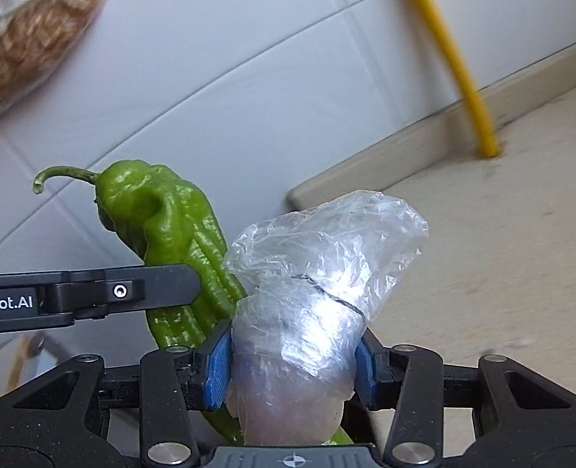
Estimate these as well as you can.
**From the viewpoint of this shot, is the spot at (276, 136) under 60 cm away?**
Yep

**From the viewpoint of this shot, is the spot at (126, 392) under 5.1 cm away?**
Nope

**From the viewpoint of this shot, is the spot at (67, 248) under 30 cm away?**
Nope

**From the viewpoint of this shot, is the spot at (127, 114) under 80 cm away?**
Yep

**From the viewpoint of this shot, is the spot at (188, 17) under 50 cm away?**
Yep

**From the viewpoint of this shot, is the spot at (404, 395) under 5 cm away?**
Nope

